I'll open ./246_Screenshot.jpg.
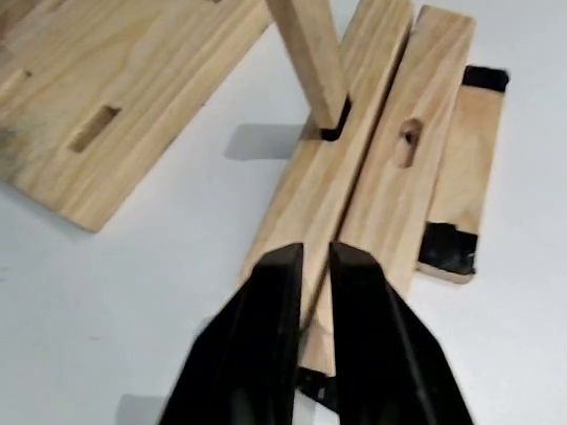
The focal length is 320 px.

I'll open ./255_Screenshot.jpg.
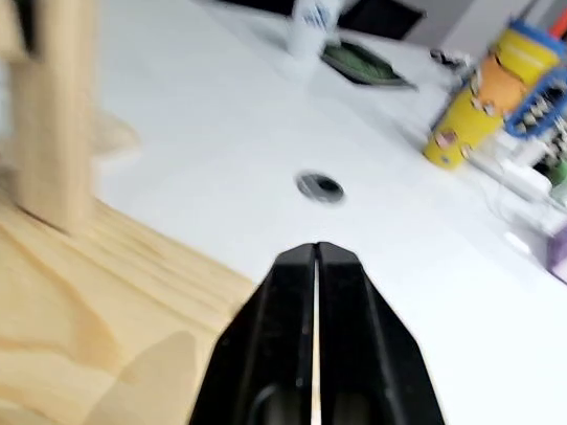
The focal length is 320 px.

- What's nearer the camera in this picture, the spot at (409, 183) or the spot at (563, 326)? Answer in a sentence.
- In this photo, of the spot at (409, 183) and the spot at (563, 326), the one closer to the camera is the spot at (563, 326).
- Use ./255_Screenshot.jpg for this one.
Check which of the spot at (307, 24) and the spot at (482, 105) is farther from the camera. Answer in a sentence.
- For the spot at (307, 24) versus the spot at (482, 105), the deeper object is the spot at (307, 24).
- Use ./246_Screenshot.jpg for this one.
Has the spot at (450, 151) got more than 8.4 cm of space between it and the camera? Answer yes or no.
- Yes.
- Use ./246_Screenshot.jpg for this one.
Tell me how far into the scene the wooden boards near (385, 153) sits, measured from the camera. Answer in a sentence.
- Looking through the camera, the wooden boards near (385, 153) are about 15.7 cm away.
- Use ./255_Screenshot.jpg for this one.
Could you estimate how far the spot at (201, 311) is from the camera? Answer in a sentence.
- In camera coordinates, the spot at (201, 311) has a depth of 17.4 cm.
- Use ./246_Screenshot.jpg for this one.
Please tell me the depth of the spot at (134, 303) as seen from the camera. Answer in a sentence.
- In camera coordinates, the spot at (134, 303) has a depth of 16.7 cm.
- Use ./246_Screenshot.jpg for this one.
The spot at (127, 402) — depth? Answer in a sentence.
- Looking through the camera, the spot at (127, 402) is about 14.5 cm away.
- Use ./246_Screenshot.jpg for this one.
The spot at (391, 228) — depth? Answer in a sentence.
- The estimated depth of the spot at (391, 228) from the camera is 13.8 cm.
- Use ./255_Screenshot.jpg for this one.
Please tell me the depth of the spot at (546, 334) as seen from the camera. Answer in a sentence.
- Relative to the camera, the spot at (546, 334) sits at a depth of 28.5 cm.
